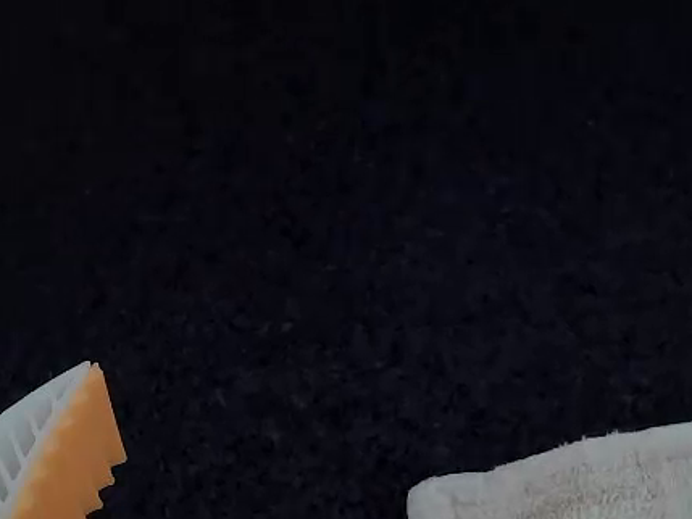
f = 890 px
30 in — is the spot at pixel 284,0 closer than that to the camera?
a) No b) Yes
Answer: b
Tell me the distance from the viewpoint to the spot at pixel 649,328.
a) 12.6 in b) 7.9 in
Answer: b
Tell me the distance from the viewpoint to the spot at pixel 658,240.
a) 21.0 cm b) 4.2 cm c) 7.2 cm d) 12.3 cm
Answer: a
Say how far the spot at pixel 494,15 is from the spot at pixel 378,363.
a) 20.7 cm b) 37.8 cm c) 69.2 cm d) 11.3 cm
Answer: d
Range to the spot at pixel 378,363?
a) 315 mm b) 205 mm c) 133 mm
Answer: b
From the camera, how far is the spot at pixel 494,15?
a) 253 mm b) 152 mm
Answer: a
